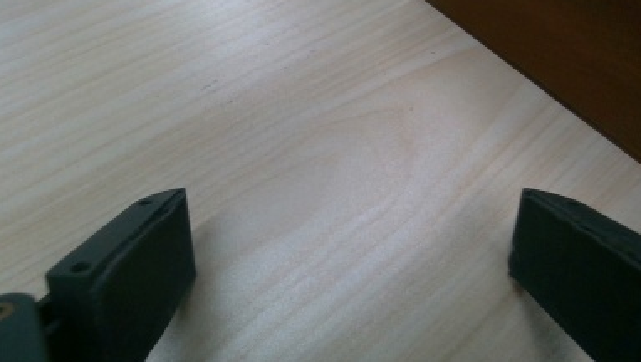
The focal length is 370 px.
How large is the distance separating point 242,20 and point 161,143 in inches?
2.49

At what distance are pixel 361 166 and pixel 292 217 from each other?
2.8 centimetres

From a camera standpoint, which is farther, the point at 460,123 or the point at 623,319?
the point at 460,123

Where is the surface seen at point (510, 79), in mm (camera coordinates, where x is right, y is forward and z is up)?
(70, 136, 38)

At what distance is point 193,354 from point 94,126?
86mm

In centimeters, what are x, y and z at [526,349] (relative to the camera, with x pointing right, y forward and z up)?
(5.4, 9.5, -4.4)

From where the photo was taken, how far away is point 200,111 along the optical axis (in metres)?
0.13

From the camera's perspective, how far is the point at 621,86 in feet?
0.37

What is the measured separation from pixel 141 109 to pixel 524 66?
14.0 centimetres

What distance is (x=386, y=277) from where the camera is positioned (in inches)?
4.05

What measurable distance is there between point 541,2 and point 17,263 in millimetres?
181

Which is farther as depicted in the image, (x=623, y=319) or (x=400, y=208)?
(x=400, y=208)

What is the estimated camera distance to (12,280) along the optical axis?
0.10 metres

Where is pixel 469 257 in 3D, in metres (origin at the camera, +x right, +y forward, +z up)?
(0.043, 0.105, -0.022)

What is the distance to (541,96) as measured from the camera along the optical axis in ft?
0.43

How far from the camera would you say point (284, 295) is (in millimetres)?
101

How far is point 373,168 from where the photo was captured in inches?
4.67

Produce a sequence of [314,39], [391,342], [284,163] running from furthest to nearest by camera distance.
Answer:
[314,39] → [284,163] → [391,342]

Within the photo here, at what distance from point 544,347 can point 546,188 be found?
0.05 metres

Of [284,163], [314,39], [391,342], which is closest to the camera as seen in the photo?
[391,342]

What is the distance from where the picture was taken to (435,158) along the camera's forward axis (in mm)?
120

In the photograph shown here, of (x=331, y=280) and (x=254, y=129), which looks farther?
(x=254, y=129)

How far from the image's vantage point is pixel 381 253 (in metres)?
0.11
